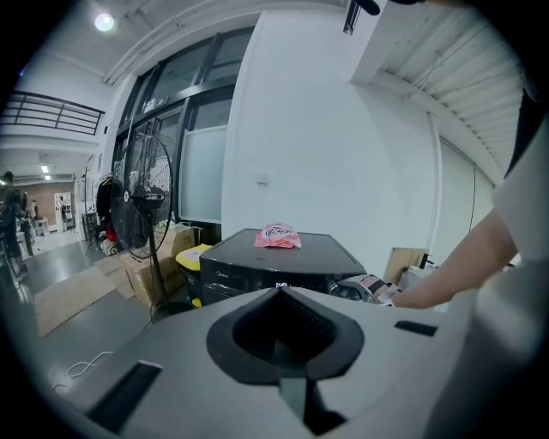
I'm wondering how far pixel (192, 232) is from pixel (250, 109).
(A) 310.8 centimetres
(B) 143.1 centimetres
B
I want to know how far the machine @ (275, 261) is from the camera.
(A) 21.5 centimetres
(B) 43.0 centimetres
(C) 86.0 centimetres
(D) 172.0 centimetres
B
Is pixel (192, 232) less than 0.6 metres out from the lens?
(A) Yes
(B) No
B
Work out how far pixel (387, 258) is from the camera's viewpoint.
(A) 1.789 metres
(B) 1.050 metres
B
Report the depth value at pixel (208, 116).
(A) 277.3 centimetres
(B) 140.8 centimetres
B
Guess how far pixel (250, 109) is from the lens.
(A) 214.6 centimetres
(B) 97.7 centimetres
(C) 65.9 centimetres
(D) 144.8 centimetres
B
